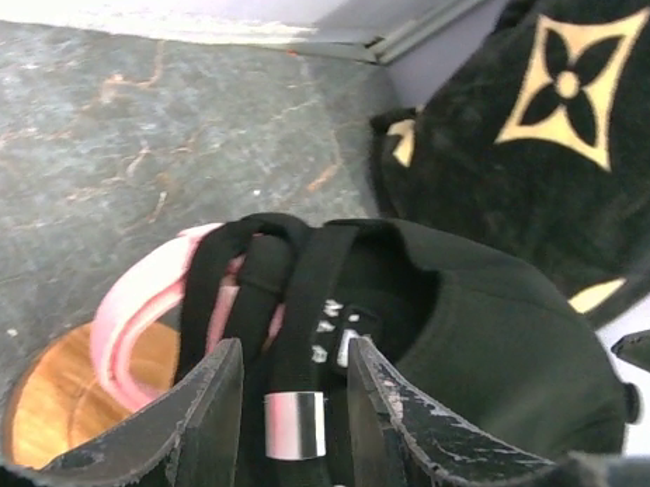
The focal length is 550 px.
Query: Camera-to-surface at (41, 215) range, in centimetres?
Result: Approx. 37.2 cm.
Query: Less than 34 cm from the camera: is that where the surface at (339, 445) is? Reply YES or NO.
Result: YES.
Query: Tell me how far into the scene the surface at (312, 396) sits, measured from the camera. Give it in centimetres.
Result: Approx. 17.6 cm.
Query: Please tell me the depth of the surface at (249, 73) as seen from the camera. Give it in centimetres.
Result: Approx. 59.3 cm.
Query: the depth at the surface at (469, 4), in centimetres?
Result: Approx. 78.3 cm.
Query: I need to know: is the surface at (517, 268) nearer the camera than the surface at (134, 39) is? Reply YES or NO.
Result: YES.
